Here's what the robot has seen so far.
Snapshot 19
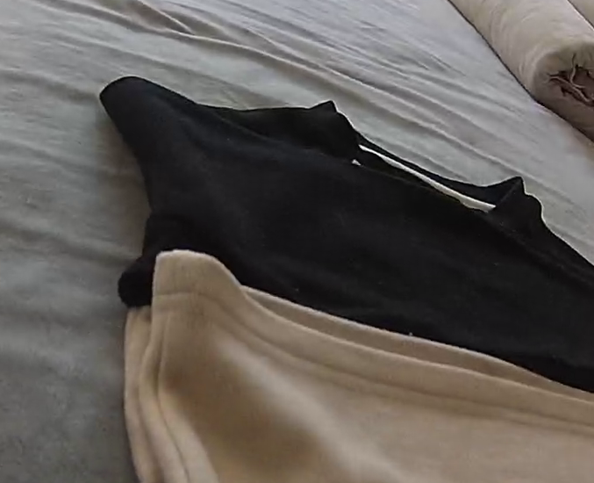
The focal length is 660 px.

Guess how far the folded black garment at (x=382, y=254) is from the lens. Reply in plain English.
Estimated at 29.4 centimeters.
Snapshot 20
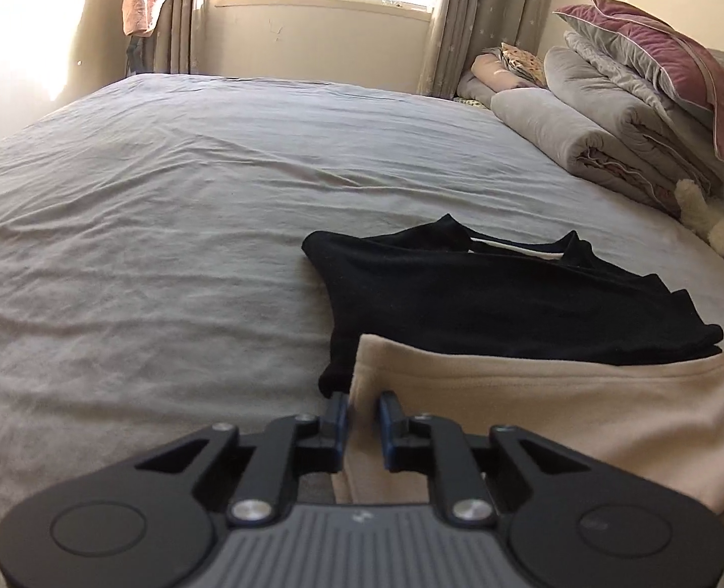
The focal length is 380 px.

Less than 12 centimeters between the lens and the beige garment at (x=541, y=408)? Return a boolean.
false
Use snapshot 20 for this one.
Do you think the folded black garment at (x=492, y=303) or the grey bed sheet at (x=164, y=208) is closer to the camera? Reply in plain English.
It's the folded black garment.
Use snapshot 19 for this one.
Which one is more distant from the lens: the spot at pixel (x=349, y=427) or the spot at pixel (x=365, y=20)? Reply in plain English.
My answer is the spot at pixel (x=365, y=20).
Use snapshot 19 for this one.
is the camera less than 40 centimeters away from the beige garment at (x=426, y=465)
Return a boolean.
true
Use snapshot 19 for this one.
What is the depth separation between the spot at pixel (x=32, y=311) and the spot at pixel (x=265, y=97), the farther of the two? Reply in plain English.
That's about 21.2 centimeters.
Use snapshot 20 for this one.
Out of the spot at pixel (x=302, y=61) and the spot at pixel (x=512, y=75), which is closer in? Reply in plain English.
It's the spot at pixel (x=512, y=75).
